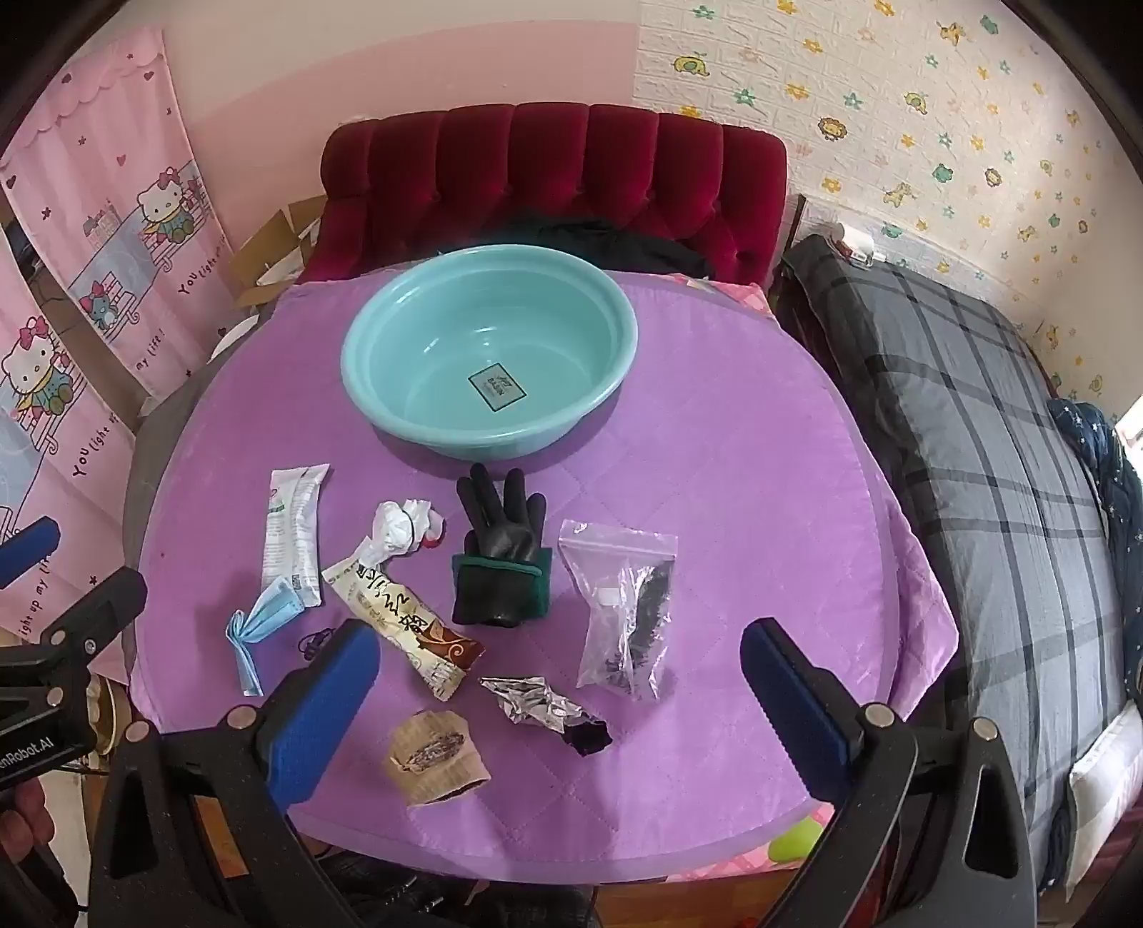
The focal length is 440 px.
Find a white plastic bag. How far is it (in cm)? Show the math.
Position in the image: (621, 568)
Opposite edges: (604, 686), (619, 527)
Span in pixels = √((619 - 604)² + (686 - 527)²) = 160 px
Physical span ≈ 12.9 cm
Depth = focal length × physical span / span in pixels = 440 × 12.9 / 160 = 35.5 cm
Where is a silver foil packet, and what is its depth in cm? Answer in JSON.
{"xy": [529, 700], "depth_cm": 29.6}
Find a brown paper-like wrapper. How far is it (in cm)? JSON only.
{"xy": [434, 762], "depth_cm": 25.7}
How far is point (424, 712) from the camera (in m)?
0.288
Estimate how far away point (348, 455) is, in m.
0.410
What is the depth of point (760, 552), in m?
0.361
